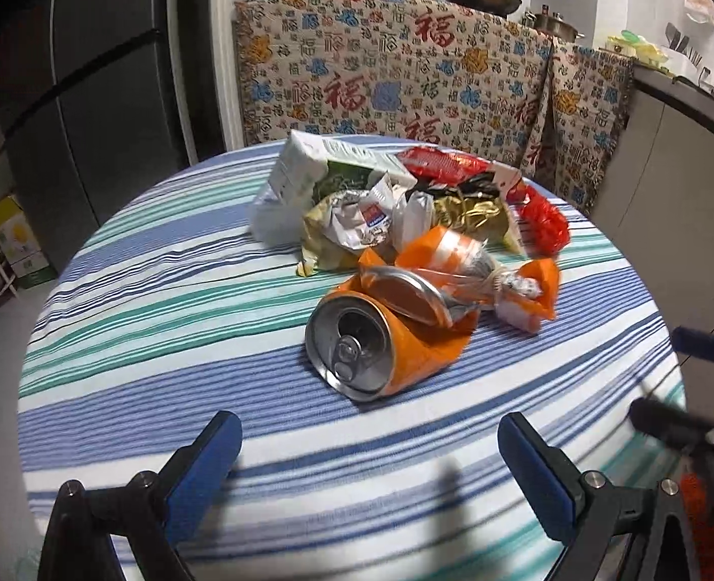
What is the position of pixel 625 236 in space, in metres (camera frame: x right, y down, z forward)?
(0.762, -0.180, 0.629)

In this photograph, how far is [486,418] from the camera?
0.495 ft

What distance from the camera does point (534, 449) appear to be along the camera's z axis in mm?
74

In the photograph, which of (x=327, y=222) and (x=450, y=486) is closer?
(x=450, y=486)

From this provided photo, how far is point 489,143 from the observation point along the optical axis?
914mm

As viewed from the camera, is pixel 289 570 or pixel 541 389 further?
pixel 541 389

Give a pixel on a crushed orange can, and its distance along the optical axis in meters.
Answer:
(374, 345), 0.144 meters

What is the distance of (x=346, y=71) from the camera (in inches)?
28.16

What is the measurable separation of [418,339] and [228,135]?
0.86 meters

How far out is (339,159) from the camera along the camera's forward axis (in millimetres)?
210

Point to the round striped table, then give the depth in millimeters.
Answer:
(172, 325), 197 millimeters

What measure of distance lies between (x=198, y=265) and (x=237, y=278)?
0.04m

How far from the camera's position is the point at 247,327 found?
0.646 ft

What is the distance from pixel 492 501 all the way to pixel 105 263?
1.275 feet

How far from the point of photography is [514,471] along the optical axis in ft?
0.28

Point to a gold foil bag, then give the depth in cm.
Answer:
(469, 213), 20.1 cm

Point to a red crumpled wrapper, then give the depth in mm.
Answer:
(545, 219), 256 mm

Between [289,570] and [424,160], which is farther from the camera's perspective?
[424,160]

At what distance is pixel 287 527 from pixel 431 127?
3.342 feet

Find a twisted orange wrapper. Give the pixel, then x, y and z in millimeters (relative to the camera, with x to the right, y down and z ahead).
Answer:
(500, 279), at (89, -8, 179)

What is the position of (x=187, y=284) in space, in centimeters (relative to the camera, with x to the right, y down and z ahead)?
(-13.9, -0.8, 22.7)

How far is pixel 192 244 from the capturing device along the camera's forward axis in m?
0.27
